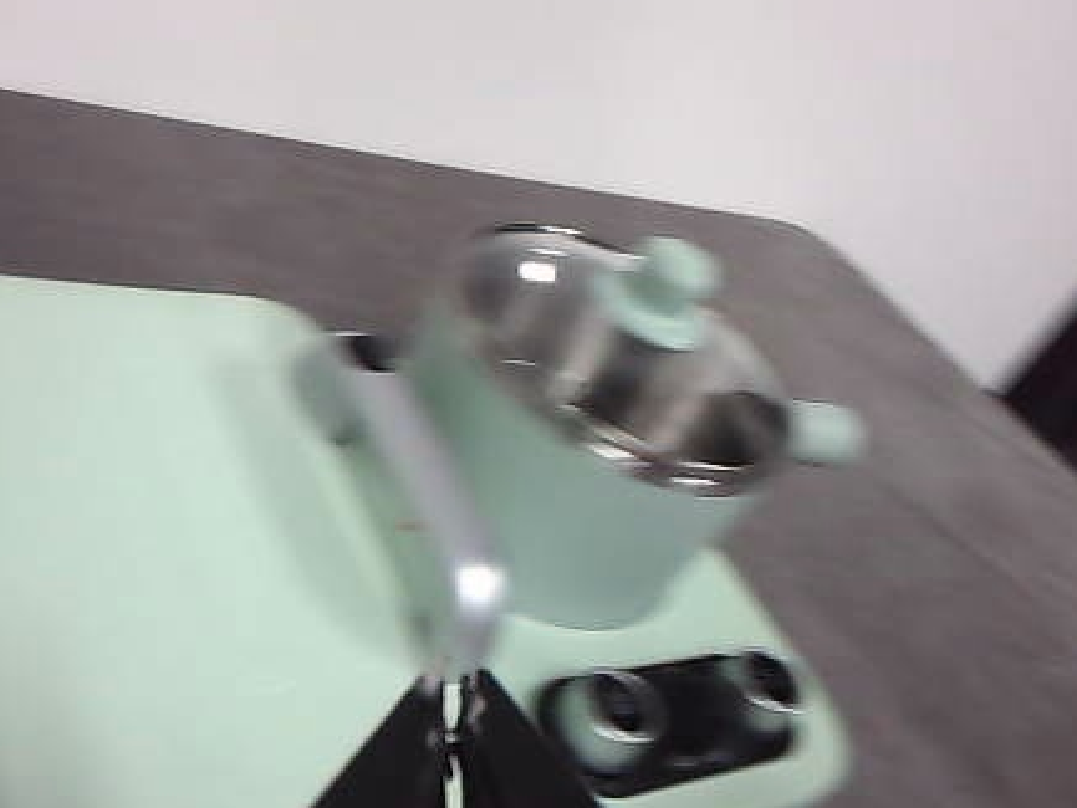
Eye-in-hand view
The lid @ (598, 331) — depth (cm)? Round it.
45 centimetres
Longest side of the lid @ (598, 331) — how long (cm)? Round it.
15 centimetres
